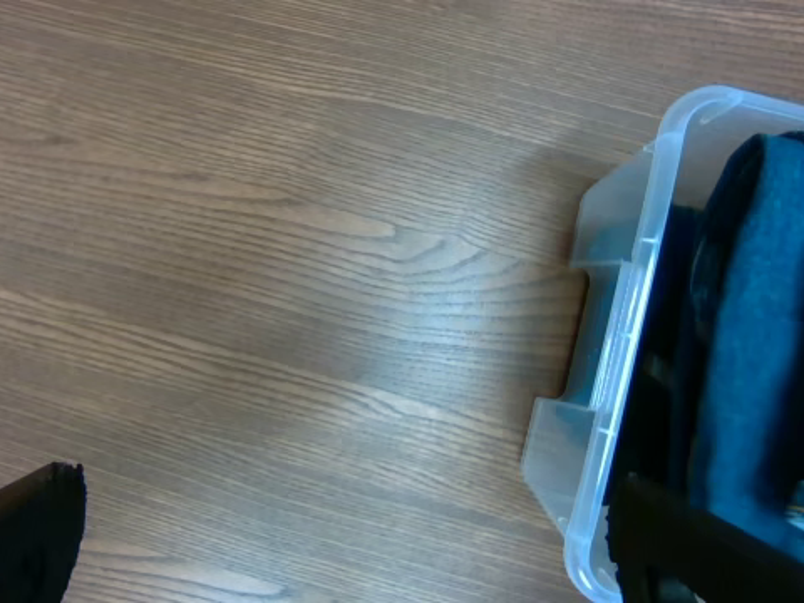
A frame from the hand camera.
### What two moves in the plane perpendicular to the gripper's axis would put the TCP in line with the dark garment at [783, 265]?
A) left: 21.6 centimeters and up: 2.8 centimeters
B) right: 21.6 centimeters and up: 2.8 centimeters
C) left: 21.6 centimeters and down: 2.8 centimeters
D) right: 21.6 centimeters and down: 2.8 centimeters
D) right: 21.6 centimeters and down: 2.8 centimeters

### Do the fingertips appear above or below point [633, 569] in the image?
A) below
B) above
B) above

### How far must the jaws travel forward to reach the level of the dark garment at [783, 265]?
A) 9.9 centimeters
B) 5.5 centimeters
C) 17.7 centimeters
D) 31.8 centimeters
C) 17.7 centimeters

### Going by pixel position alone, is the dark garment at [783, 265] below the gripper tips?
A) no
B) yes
A) no

